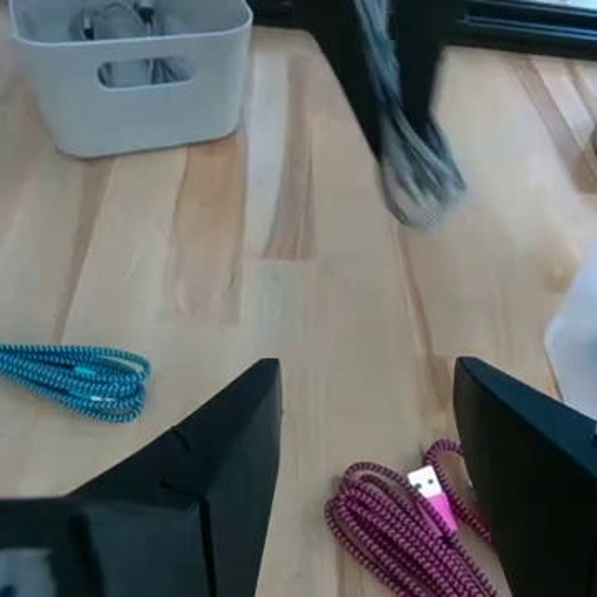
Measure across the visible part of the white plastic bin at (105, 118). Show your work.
Real size ≈ 12.3 cm
Opposite edges: (29, 78), (244, 78)
Size in pixels = 244 − 29 = 215 px
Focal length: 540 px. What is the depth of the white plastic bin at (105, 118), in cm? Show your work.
Depth = focal length × real size / size in pixels = 540 × 12.3 / 215 = 30.9 cm
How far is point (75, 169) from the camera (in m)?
0.343
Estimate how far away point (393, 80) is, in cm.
16.9
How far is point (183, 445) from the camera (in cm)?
7.0
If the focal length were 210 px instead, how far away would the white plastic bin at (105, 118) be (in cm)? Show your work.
Depth = focal length × real size / size in pixels = 210 × 12.3 / 215 = 12.0 cm
